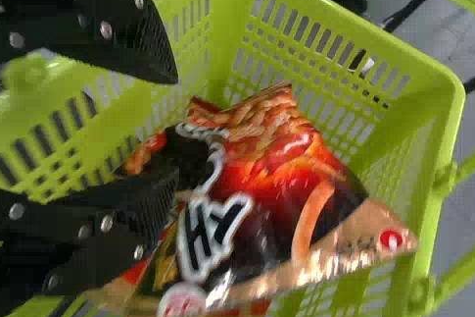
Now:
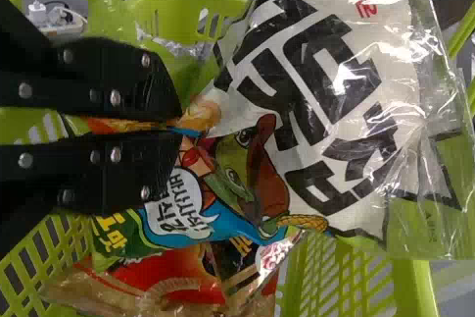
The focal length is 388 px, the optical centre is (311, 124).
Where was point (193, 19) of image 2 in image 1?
out of view
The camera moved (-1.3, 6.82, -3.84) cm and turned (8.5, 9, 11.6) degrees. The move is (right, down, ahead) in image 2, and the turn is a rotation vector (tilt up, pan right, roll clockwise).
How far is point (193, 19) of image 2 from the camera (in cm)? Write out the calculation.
Match in image 1: out of view, so can't triangulate
Estimated depth ≈ 42.1 cm
